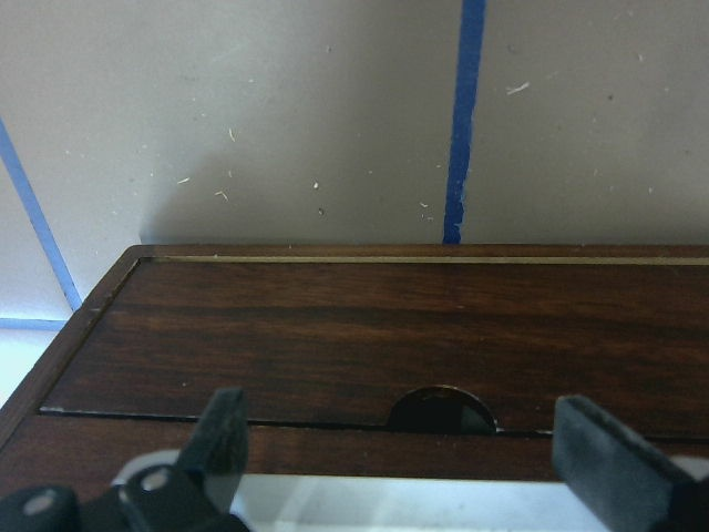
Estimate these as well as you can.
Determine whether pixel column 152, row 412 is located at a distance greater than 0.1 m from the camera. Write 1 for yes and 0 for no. 1
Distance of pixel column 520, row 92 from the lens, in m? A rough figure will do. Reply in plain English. The range from the camera to pixel column 520, row 92 is 0.23 m.
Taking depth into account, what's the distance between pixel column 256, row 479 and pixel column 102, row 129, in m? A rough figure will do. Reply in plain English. Straight-line distance, pixel column 256, row 479 to pixel column 102, row 129: 0.19 m.
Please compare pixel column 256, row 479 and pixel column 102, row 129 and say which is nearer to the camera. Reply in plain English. Of pixel column 256, row 479 and pixel column 102, row 129, the one in front from the camera's view is pixel column 256, row 479.
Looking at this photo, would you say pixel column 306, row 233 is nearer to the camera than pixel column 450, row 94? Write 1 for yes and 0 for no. 0
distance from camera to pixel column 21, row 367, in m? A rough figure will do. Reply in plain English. The scene depth at pixel column 21, row 367 is 0.38 m.
